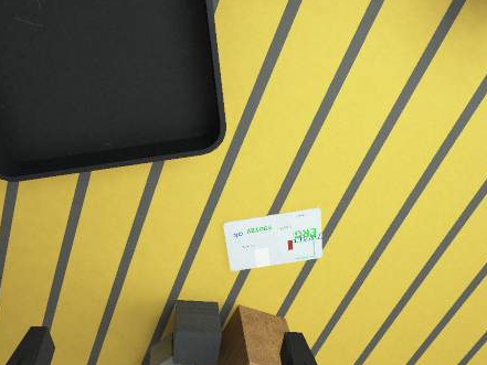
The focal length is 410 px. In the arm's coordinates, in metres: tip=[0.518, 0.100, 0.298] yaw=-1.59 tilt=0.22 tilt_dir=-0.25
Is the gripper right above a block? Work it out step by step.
Block: at (166, 363)
Going straight down, the gripper lands at: (173, 128)
Gap right in the image ≈ -0.012 m
Gap up in the image ≈ -0.226 m
Image right, in the arm's axes = (cos(yaw), sin(yaw)) = (cos(-1.59), sin(-1.59)) = (-0.019, -1.000)
Image up, in the arm's axes = (-sin(yaw), cos(yaw)) = (1.000, -0.019)
Move = gap right × image right + gap up × image up = -0.012 × (-0.019, -1.000) + (-0.226) × (1.000, -0.019) = (-0.226, 0.016) m
Target = tip + move = (0.518, 0.100) + (-0.226, 0.016) = (0.292, 0.116) m
Distance to move = √((-0.226)² + 0.016²) = 0.227 m
Lined up (within 0.02 m)? 0.227 ≥ 0.02, so no
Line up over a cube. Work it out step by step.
Cube: at (197, 333)
Going straight down, the gripper lands at: (173, 128)
Gap right in the image ≈ 0.017 m
Gap up in the image ≈ -0.179 m
Image right, in the arm's axes = (cos(yaw), sin(yaw)) = (cos(-1.59), sin(-1.59)) = (-0.019, -1.000)
Image up, in the arm's axes = (-sin(yaw), cos(yaw)) = (1.000, -0.019)
Move = gap right × image right + gap up × image up = 0.017 × (-0.019, -1.000) + (-0.179) × (1.000, -0.019) = (-0.179, -0.014) m
Target = tip + move = (0.518, 0.100) + (-0.179, -0.014) = (0.339, 0.086) m
Distance to move = √((-0.179)² + (-0.014)²) = 0.180 m
Lined up already (within 0.02 m)? 0.180 ≥ 0.02, so no
